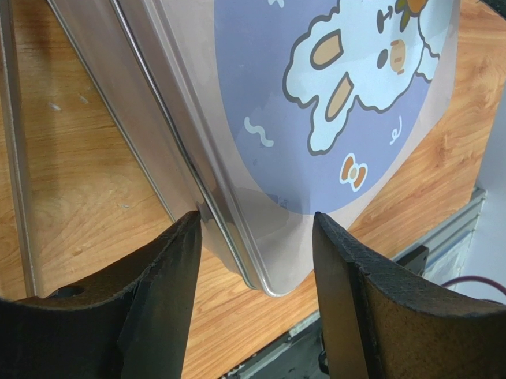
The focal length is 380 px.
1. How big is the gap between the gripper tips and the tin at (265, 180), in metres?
0.027
